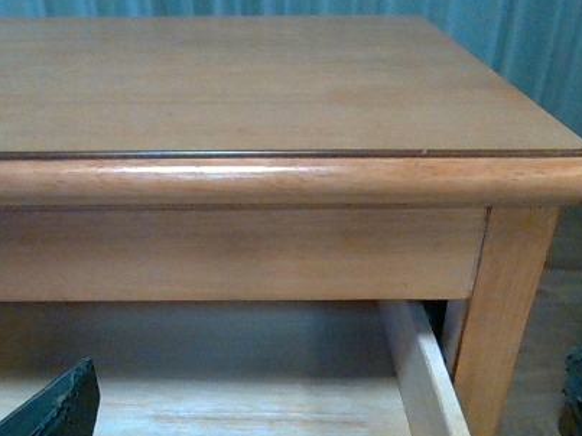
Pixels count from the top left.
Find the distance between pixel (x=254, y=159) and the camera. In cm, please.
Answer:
Depth: 27.5 cm.
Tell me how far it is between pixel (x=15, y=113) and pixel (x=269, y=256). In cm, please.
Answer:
Roughly 16.9 cm.
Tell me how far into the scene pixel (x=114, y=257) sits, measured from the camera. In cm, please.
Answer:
About 30.0 cm from the camera.
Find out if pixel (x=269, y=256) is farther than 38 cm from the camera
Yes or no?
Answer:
No
